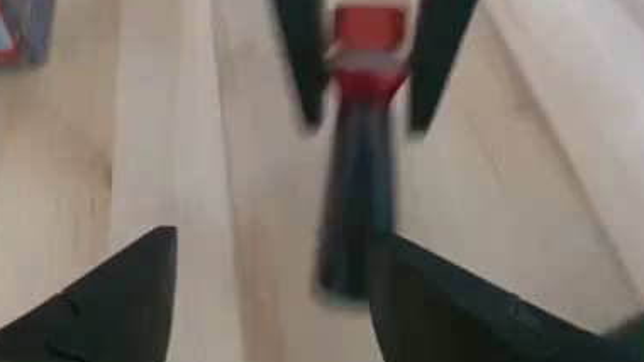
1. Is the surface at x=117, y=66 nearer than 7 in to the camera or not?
Nope
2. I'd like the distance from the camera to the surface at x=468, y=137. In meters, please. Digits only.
0.241
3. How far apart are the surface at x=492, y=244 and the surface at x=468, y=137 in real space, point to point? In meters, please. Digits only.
0.049
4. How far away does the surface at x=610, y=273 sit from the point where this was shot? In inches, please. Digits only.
8.5
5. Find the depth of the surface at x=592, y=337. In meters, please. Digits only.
0.070
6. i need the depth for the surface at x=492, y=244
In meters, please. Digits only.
0.215
